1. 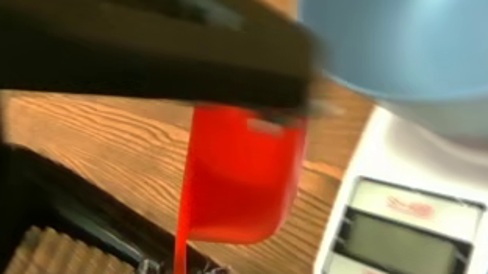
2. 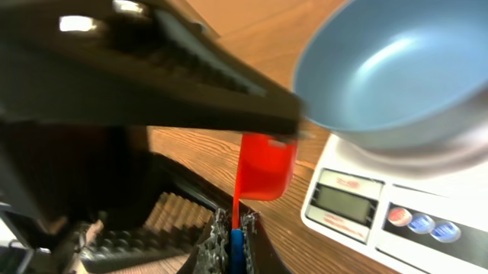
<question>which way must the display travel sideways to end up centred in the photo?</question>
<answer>left</answer>
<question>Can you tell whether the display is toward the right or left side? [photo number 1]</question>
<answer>right</answer>
